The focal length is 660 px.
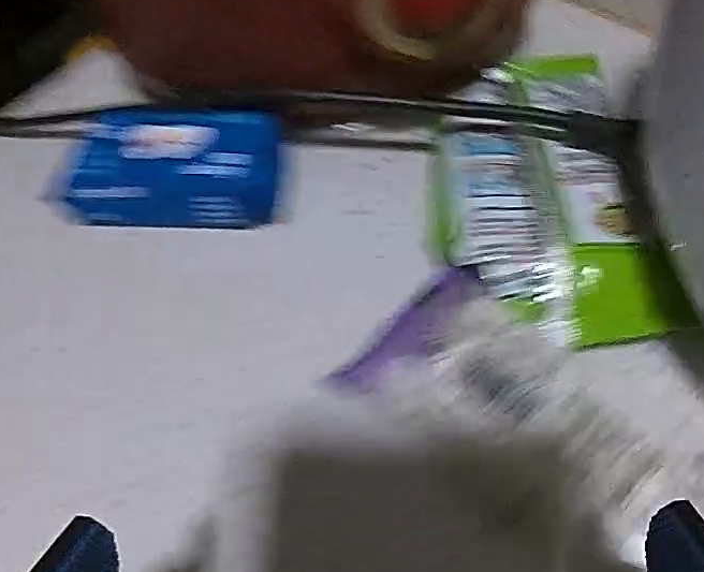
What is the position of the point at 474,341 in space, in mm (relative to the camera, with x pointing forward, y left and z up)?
(197, -37, -17)

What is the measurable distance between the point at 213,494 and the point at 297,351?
51 millimetres

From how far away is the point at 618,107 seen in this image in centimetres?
25.7

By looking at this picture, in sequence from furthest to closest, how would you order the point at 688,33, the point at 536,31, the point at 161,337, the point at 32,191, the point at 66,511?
the point at 536,31 → the point at 32,191 → the point at 161,337 → the point at 66,511 → the point at 688,33

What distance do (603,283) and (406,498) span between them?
90 millimetres

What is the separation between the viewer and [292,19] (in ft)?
0.675

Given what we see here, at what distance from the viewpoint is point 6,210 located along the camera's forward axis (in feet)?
0.828

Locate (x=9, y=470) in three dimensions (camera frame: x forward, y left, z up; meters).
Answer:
(0.182, 0.108, -0.056)

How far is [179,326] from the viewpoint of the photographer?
0.690 ft

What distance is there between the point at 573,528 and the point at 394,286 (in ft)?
0.314

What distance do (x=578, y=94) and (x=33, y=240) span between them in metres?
0.227

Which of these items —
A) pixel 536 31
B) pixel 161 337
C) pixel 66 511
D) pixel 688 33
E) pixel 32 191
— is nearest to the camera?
pixel 688 33

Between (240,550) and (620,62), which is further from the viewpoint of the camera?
(620,62)

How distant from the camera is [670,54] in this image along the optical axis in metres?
0.158

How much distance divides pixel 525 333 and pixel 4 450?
0.168 meters

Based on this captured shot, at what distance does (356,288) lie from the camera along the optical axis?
21.6 centimetres

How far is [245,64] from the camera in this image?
22.6 cm

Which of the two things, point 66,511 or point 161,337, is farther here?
point 161,337

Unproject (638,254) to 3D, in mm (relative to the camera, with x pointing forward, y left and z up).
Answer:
(200, -92, 11)

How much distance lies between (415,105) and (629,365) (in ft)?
0.382

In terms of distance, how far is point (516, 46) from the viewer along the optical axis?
28.7cm

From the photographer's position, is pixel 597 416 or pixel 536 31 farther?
pixel 536 31

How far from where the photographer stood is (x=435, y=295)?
0.207 m
